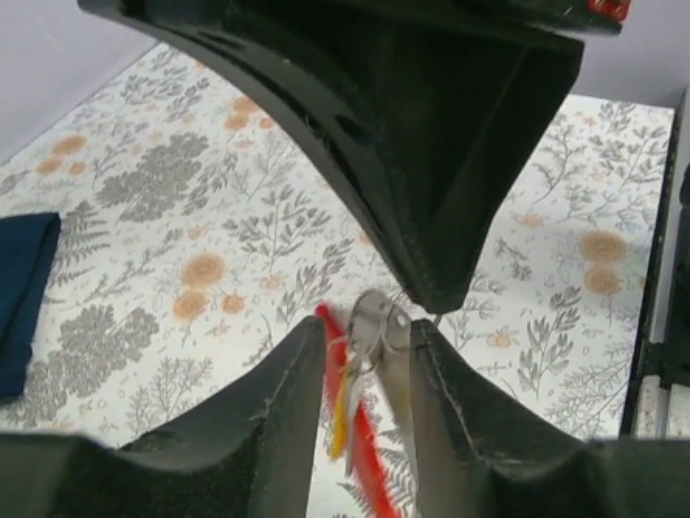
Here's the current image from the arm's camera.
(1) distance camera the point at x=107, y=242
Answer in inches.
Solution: 23.6
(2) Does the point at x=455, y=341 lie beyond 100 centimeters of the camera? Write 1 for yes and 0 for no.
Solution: 0
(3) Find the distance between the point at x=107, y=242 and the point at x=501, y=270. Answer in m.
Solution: 0.376
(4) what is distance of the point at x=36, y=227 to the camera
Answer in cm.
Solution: 59.9
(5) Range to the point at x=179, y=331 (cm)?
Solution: 50.9
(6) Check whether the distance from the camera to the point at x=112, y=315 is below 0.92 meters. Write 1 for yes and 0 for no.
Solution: 1
